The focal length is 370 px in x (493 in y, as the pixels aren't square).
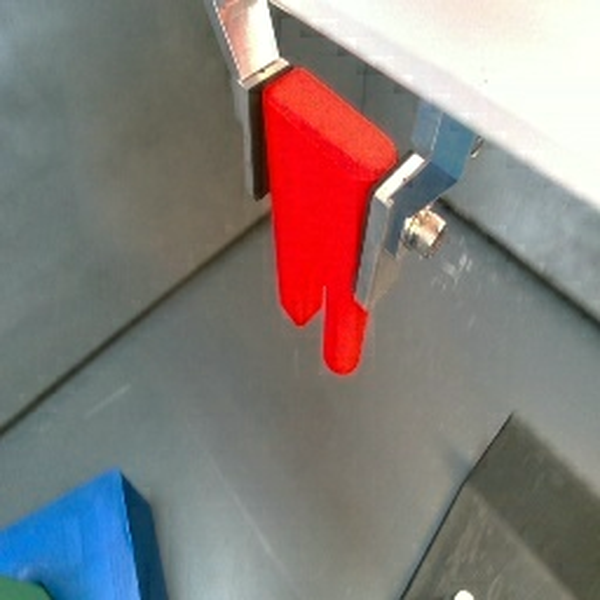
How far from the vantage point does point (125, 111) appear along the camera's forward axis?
0.244 m

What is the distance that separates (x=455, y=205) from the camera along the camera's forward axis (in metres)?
0.314

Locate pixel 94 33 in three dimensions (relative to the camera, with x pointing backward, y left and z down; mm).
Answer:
(-232, 127, -129)

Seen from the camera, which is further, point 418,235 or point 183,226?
point 183,226

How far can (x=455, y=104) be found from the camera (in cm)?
7.0

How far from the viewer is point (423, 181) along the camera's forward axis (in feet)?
0.333

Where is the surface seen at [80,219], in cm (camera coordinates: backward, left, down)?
(-23.4, 13.6, -4.0)

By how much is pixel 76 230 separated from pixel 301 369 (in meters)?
0.160

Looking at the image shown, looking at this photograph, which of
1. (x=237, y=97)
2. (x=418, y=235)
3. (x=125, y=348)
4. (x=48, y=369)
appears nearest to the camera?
(x=418, y=235)

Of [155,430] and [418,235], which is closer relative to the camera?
[418,235]

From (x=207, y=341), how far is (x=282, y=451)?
0.079m

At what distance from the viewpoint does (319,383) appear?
0.809 feet

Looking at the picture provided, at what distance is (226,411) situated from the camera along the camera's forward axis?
9.26 inches

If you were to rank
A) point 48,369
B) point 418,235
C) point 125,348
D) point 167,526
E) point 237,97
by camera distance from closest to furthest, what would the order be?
1. point 418,235
2. point 237,97
3. point 167,526
4. point 48,369
5. point 125,348

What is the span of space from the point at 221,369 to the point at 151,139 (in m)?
0.129

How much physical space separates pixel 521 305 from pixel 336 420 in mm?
165

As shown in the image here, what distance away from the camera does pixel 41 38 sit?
0.715ft

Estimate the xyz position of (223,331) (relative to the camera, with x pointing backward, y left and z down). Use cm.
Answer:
(-26.2, 4.9, 1.6)

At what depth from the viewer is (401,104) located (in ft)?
1.110

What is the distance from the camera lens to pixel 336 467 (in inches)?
8.72

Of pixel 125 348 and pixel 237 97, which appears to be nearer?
pixel 237 97

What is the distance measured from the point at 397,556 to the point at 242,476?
93 mm

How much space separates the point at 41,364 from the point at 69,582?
0.382ft
